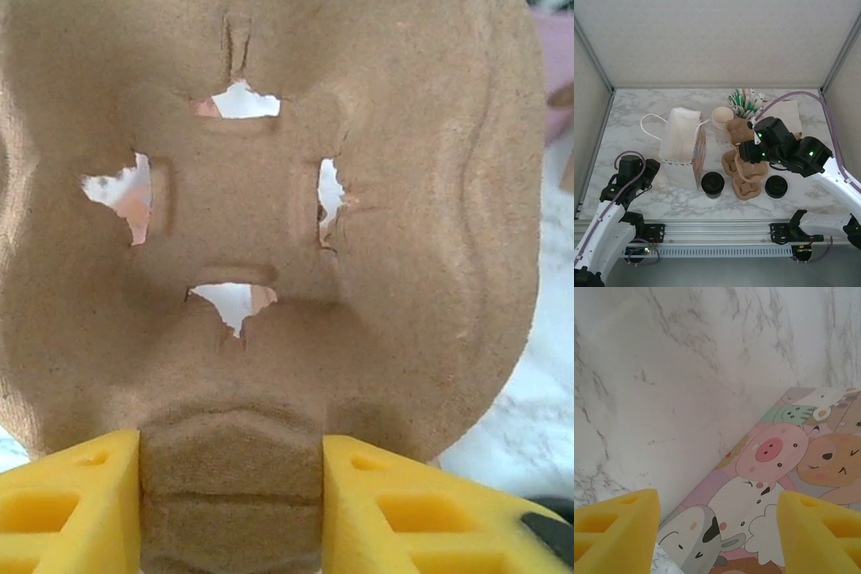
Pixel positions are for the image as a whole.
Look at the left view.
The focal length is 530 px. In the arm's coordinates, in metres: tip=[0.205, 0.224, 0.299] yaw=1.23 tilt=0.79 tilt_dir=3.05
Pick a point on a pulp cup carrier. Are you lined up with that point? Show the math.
Pulp cup carrier: pixel (228, 175)
Where the gripper would land, going straight down: (230, 457)
Offset right in the picture ≈ -0.004 m
Offset up in the picture ≈ 0.063 m
Picture right, in the arm's axes = (cos(yaw), sin(yaw)) = (cos(1.23), sin(1.23)) = (0.334, 0.942)
Picture up, in the arm's axes = (-sin(yaw), cos(yaw)) = (-0.942, 0.334)
Move = offset right * picture right + offset up * picture up = -0.004 * (0.334, 0.942) + 0.063 * (-0.942, 0.334) = (-0.061, 0.017) m
Goal = tip + move = (0.205, 0.224) + (-0.061, 0.017) = (0.144, 0.241) m
Length of the move = sqrt((-0.061)^2 + 0.017^2) = 0.063 m
Lined up (within 0.02 m)? 0.063 >= 0.02, so no
